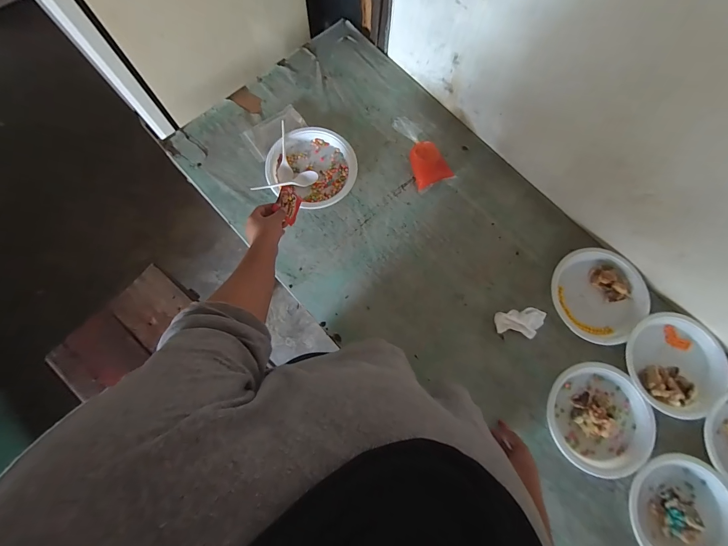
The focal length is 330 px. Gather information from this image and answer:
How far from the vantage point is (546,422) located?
0.655 m

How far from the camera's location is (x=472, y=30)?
2.091 ft

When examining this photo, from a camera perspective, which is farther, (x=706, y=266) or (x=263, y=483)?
(x=706, y=266)

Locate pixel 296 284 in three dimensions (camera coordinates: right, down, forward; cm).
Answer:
(-15.0, 2.6, 72.7)

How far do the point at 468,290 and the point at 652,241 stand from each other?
36.7 cm

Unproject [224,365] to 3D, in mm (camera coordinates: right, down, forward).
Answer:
(-134, 89, 319)

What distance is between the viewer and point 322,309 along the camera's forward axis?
0.713 metres

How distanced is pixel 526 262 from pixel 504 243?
63 millimetres

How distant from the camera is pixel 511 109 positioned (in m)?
0.711

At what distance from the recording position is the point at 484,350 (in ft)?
2.294

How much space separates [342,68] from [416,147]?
0.323m

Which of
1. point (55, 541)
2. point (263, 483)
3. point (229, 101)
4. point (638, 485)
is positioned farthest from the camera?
point (229, 101)

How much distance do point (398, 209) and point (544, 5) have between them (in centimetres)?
42.3

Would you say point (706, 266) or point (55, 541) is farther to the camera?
point (706, 266)

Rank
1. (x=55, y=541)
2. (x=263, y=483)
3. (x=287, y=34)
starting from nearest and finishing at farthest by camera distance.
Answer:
1. (x=55, y=541)
2. (x=263, y=483)
3. (x=287, y=34)

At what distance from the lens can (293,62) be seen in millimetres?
867

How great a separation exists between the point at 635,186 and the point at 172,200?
5.953 feet

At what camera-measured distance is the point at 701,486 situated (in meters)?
0.646

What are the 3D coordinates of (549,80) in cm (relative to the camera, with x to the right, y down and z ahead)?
(33.5, -34.9, 59.8)

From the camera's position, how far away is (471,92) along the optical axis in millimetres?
753

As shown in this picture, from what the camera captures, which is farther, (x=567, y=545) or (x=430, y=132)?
(x=430, y=132)

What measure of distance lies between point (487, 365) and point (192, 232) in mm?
1478

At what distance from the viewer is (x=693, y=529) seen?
24.13 inches
